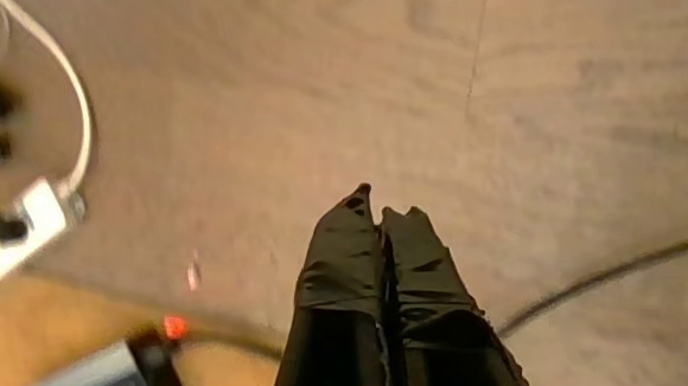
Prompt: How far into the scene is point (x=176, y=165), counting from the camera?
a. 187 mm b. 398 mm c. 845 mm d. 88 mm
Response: c

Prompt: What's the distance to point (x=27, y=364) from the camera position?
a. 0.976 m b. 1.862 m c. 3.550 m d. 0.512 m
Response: a

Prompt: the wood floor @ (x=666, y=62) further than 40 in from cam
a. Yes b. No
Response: b

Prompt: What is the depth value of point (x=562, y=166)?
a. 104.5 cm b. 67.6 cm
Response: b

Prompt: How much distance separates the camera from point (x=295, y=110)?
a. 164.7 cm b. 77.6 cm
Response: b

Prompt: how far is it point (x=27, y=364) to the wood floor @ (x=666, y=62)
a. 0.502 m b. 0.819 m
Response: b

